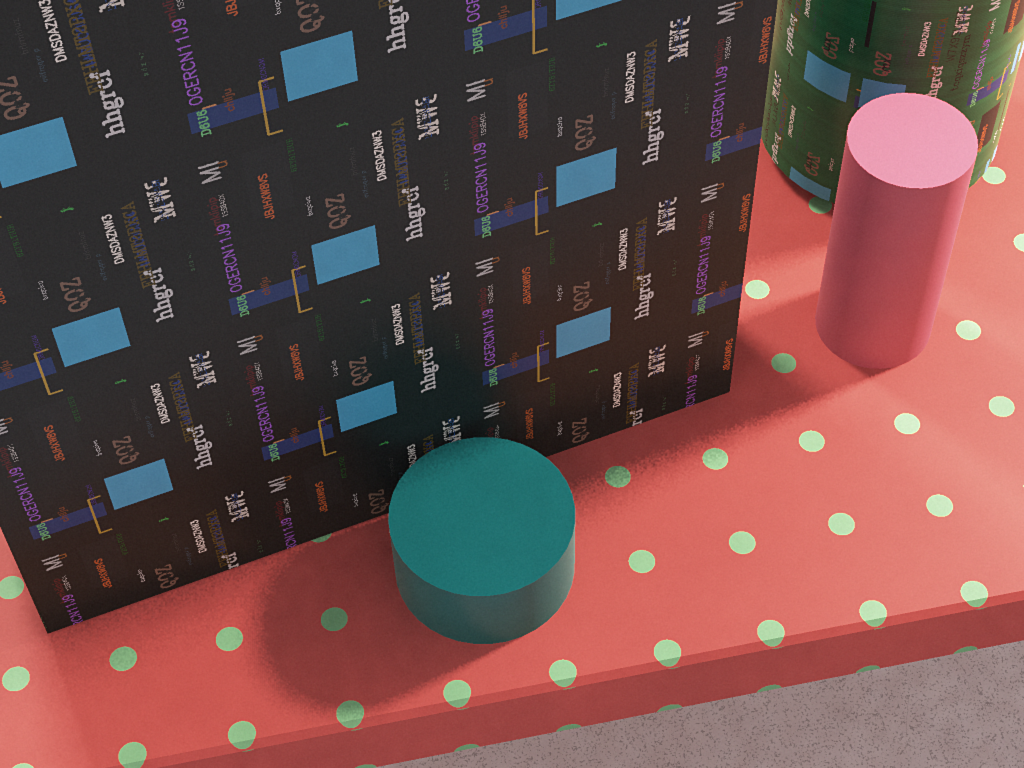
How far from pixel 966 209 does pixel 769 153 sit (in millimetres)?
67

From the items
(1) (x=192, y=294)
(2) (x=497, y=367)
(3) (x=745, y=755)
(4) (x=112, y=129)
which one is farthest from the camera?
(3) (x=745, y=755)

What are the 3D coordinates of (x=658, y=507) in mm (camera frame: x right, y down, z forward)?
(43, 36, 568)

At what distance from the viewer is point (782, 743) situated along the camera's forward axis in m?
1.279

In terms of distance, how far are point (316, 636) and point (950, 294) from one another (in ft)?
0.750

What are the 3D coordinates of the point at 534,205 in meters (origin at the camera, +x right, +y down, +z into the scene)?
(0.006, -0.045, 0.485)

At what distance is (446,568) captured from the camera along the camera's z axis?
0.526 m

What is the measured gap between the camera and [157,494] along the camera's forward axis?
516 mm

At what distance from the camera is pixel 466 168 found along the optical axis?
464 millimetres

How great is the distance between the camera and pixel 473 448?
54.9 centimetres

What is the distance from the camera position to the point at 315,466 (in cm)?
53.5

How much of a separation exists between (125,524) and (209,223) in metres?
0.113

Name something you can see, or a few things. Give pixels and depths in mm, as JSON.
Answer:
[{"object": "cylinder", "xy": [893, 228], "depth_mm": 543}]

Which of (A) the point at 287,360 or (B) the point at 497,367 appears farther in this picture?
(B) the point at 497,367

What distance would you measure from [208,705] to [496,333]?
130 mm

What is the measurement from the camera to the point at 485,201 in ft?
1.561

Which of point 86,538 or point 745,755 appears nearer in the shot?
point 86,538

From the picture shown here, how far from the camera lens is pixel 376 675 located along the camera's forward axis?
0.537 m
